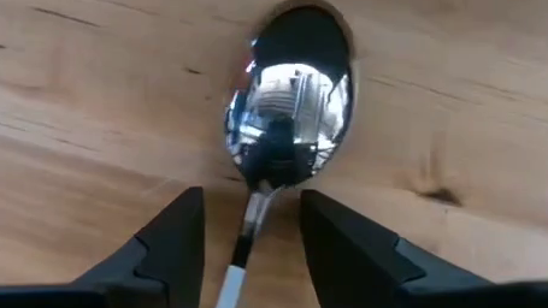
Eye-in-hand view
To touch the spoon, the robot must shift its gripper 0.6 centimeters right, 2.8 centimeters up and 0.1 centimeters back.
